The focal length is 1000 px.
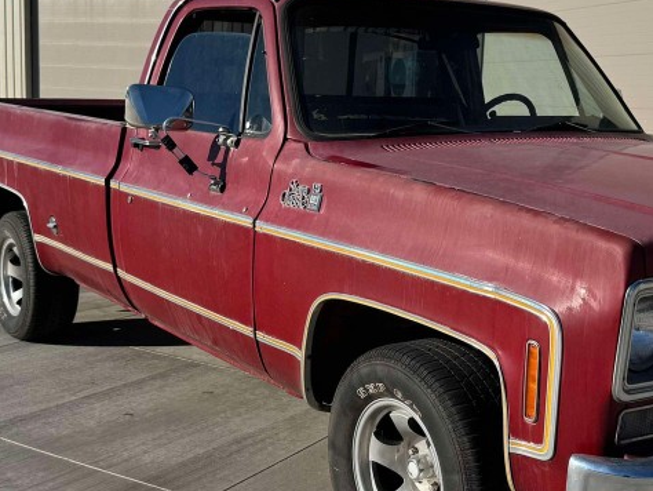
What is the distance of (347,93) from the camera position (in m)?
3.81

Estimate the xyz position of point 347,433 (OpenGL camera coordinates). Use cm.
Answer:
(7, -60, -317)

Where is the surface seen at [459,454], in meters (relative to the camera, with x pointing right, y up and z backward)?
(0.36, -0.57, -2.70)

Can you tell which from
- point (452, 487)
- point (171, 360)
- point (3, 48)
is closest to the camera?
point (452, 487)

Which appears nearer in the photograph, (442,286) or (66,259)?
(442,286)

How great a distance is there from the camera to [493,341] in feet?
8.67

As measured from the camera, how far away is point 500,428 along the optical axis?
273cm

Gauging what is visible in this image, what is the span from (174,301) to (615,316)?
2295 mm

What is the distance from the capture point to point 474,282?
269cm

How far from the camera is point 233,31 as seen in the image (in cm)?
420

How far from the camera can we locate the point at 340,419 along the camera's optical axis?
3.19 m

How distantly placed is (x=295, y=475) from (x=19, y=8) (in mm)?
24987

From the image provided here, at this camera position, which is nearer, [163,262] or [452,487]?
[452,487]

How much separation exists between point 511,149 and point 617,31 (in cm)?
816

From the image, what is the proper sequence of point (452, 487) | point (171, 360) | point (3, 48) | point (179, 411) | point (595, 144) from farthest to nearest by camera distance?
1. point (3, 48)
2. point (171, 360)
3. point (179, 411)
4. point (595, 144)
5. point (452, 487)

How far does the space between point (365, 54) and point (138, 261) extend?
139 cm

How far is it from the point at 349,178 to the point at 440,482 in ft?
3.27

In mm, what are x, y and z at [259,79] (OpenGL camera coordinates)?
(-255, 641, -3881)

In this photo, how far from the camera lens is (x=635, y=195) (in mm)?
2803

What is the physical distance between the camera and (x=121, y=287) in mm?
4712

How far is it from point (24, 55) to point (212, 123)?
24117 millimetres

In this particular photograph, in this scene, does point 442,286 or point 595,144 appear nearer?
point 442,286

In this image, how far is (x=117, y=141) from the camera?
15.3ft
